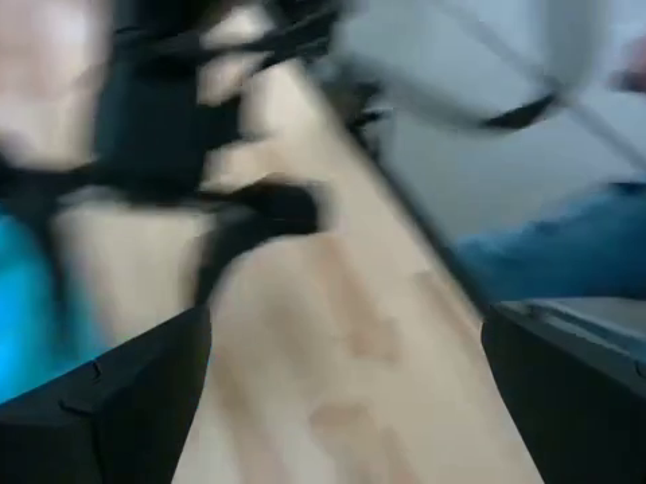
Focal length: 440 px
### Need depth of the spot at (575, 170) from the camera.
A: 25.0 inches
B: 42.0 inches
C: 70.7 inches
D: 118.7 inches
C: 70.7 inches

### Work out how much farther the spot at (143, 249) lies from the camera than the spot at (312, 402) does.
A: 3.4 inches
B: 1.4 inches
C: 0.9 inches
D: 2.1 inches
D: 2.1 inches

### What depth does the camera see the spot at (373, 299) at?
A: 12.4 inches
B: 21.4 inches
A: 12.4 inches

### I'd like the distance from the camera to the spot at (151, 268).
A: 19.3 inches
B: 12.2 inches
B: 12.2 inches

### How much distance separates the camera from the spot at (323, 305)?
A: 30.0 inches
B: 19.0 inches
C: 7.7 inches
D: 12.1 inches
D: 12.1 inches

